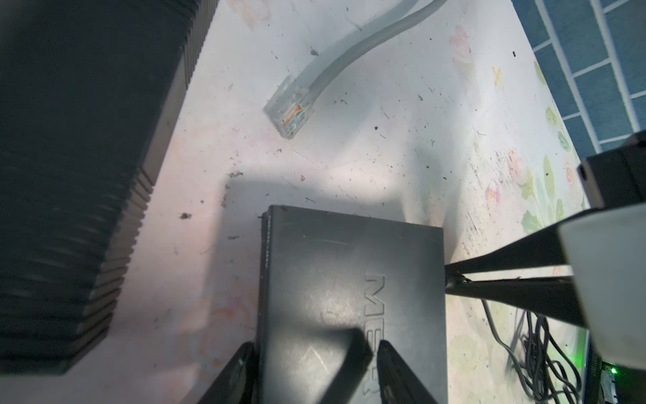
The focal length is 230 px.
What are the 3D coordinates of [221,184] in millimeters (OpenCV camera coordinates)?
(-41, -14, 98)

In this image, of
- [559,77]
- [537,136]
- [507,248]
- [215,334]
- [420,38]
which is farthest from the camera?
[559,77]

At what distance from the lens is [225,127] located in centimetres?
10.2

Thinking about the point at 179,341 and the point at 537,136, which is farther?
the point at 537,136

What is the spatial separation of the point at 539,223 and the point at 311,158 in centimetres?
29.6

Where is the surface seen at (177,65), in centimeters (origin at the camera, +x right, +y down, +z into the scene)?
(-4.5, -4.7, 7.4)

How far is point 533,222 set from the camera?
25.2 centimetres

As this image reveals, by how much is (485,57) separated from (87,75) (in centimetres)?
31.0

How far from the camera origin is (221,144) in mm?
100

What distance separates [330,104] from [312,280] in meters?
0.096

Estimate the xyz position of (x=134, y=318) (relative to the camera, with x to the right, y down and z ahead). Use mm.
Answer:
(-64, 33, 81)

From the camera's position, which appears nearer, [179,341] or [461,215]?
[179,341]

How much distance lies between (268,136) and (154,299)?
8.0 centimetres

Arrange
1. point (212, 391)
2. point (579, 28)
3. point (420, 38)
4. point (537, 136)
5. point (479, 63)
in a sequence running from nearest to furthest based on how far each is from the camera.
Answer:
point (212, 391), point (420, 38), point (479, 63), point (537, 136), point (579, 28)

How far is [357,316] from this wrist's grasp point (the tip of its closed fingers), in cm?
2.3

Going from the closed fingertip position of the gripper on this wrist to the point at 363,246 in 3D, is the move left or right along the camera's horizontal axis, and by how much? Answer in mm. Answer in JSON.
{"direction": "right", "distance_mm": 22}

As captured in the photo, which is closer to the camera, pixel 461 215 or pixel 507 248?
pixel 507 248

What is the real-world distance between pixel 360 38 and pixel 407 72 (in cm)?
4.5

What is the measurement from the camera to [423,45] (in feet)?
0.589

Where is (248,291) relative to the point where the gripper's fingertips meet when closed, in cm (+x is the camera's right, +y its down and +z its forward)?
(-2.8, -2.1, 0.6)

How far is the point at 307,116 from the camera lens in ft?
0.378

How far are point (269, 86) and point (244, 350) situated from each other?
0.370 ft

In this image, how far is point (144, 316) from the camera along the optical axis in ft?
0.270

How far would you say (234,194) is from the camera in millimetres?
101

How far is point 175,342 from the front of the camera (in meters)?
0.086

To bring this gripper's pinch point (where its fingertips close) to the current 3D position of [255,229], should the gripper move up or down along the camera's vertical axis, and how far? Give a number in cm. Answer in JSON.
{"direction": "up", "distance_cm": 4.7}

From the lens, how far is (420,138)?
0.168 meters
